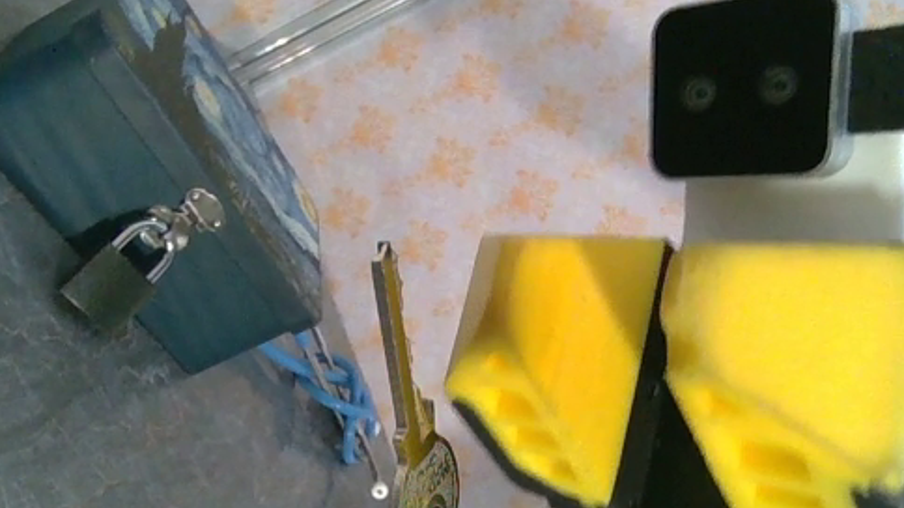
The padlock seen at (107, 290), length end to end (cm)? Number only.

5.0

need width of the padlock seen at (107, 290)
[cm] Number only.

2.7

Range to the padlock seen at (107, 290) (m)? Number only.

0.308

